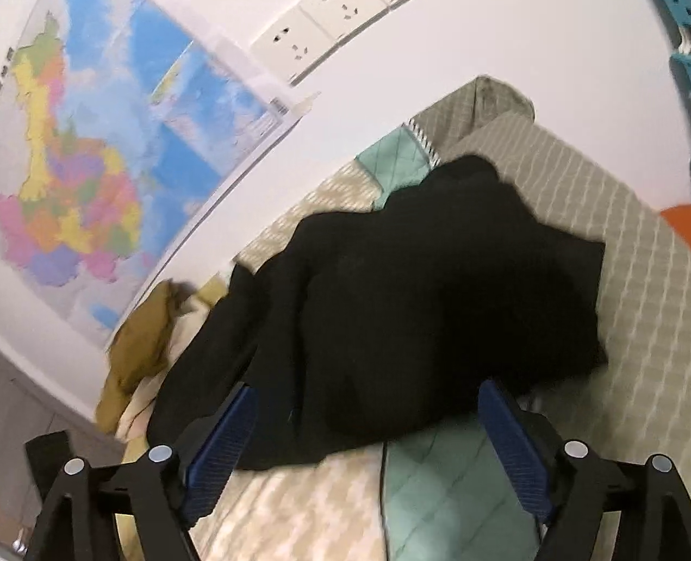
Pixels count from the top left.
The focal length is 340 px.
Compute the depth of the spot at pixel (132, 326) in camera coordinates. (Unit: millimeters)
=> 524mm
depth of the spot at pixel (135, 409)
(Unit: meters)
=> 0.489m
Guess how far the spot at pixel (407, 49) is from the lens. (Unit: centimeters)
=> 34.8cm
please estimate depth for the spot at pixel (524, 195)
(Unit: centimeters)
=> 22.5cm
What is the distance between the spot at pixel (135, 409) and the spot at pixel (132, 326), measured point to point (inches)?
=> 5.9in
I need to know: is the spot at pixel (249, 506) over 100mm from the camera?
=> yep
